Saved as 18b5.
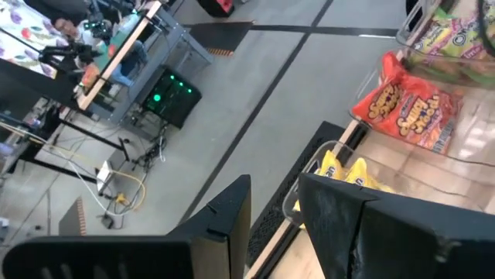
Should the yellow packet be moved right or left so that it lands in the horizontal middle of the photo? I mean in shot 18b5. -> Left
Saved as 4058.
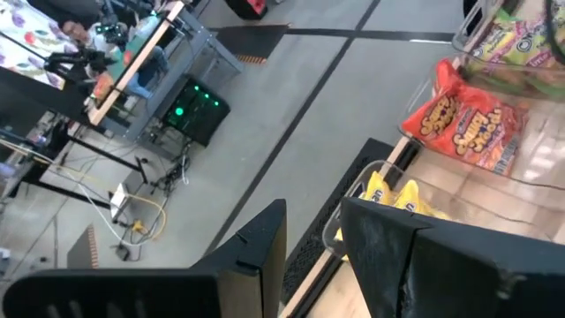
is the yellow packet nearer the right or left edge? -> Right
